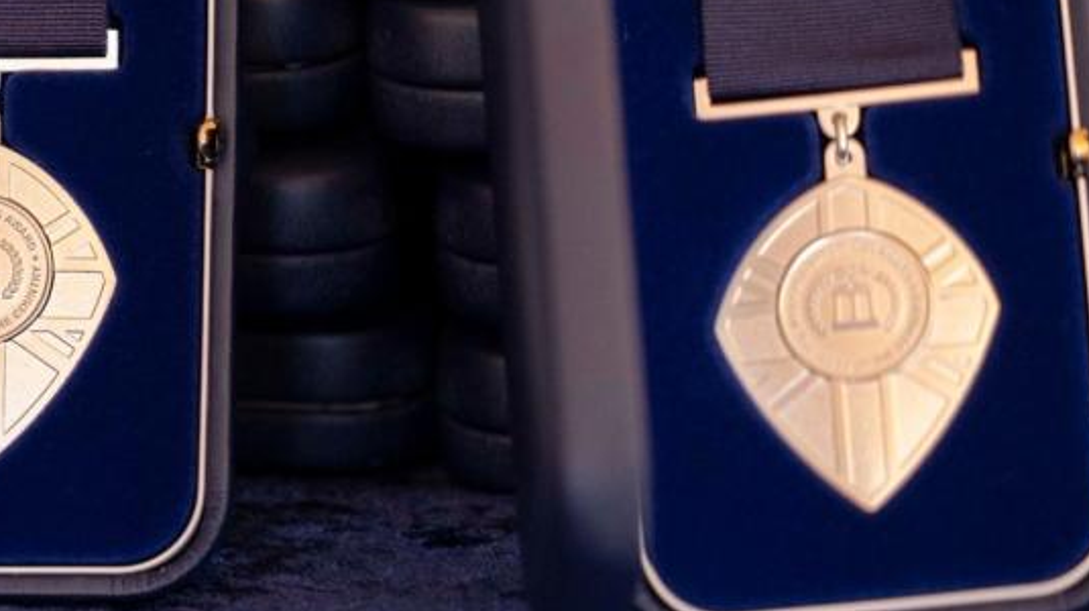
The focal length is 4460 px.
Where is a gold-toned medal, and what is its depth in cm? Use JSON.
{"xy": [857, 314], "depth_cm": 63.0}
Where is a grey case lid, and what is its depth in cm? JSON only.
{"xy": [558, 149], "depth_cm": 60.3}
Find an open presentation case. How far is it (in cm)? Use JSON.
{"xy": [800, 176], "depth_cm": 63.0}
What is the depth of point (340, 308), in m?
0.698
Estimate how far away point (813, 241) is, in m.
0.628
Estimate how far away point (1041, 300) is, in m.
0.633
